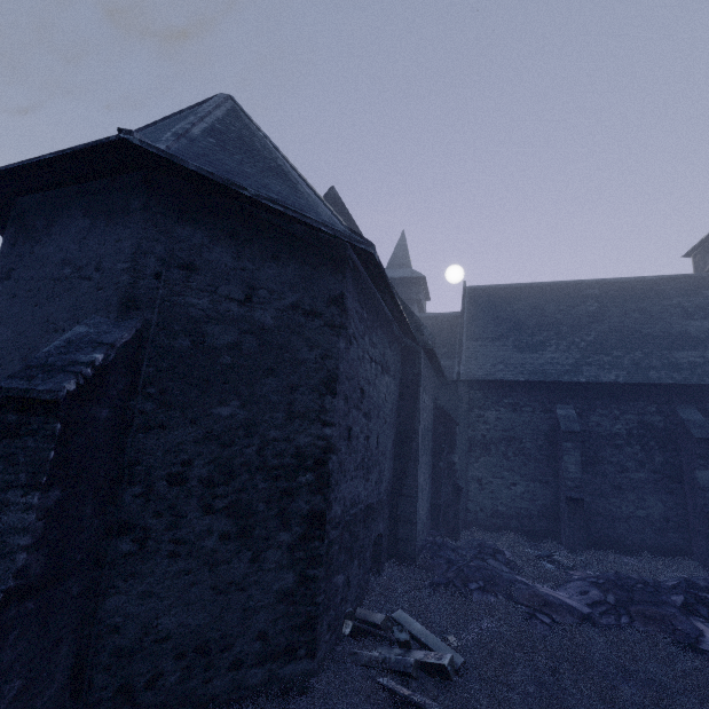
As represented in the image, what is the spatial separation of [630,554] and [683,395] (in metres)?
6.65

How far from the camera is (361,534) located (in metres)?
7.70

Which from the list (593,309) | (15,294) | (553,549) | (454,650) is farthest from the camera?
(593,309)

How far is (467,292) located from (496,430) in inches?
353

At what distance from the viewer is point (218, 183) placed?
5.11 m

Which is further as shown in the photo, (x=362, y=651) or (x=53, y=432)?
(x=362, y=651)

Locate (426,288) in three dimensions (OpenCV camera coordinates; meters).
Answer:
(5.39, -4.97, 27.56)

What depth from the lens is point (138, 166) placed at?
515cm

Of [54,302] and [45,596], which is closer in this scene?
[45,596]

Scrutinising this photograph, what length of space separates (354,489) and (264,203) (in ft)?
17.6

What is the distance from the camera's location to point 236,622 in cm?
487

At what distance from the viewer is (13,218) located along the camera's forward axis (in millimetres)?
6015

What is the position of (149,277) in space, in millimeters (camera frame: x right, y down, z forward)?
(-2800, -1047, 4980)

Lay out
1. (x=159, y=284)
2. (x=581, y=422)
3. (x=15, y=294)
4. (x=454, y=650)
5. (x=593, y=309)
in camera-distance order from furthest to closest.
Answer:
(x=593, y=309), (x=581, y=422), (x=454, y=650), (x=15, y=294), (x=159, y=284)

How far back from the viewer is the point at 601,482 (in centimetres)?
1501

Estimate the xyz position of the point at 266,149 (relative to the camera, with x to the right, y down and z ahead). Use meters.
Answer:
(-1.84, -4.27, 7.67)

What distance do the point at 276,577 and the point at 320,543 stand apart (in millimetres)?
776

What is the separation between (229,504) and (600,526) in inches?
622

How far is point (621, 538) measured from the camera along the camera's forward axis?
567 inches

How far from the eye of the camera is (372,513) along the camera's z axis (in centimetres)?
871

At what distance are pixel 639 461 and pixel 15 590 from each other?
61.3 ft

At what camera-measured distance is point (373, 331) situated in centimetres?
867

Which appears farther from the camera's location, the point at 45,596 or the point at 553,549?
the point at 553,549
